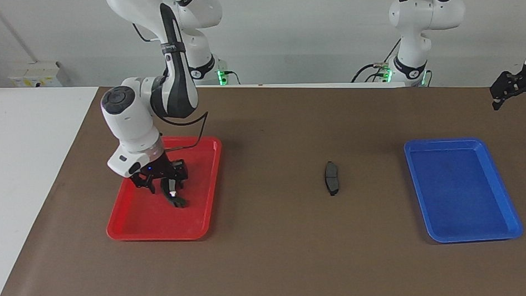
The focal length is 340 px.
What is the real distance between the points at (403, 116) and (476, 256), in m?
0.498
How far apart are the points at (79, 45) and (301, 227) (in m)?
1.623
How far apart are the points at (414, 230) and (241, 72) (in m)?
1.408
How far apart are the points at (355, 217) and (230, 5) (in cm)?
123.4
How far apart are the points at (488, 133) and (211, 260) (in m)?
0.952
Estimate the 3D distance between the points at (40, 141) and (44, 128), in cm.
5.3
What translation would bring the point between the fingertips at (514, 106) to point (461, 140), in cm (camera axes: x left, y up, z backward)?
-1.3, -6.7, -29.7
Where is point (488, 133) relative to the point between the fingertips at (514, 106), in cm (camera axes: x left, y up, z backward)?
-12.6, -4.3, -35.0
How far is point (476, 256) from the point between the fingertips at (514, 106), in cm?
39.5
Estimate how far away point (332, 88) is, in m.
1.249
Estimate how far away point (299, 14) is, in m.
1.693
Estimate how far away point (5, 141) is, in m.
1.078
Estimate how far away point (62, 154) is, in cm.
105.3
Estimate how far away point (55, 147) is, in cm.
106.8
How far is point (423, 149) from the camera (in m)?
1.080
